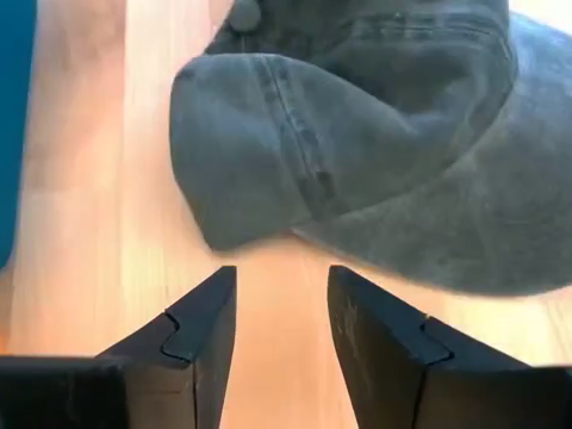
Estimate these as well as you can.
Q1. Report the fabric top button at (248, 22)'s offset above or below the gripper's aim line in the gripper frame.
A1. Up 0.082 m

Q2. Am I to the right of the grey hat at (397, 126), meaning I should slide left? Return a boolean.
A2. False

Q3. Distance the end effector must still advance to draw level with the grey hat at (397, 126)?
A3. 0.063 m

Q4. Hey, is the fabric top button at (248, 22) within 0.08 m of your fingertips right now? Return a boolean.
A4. False

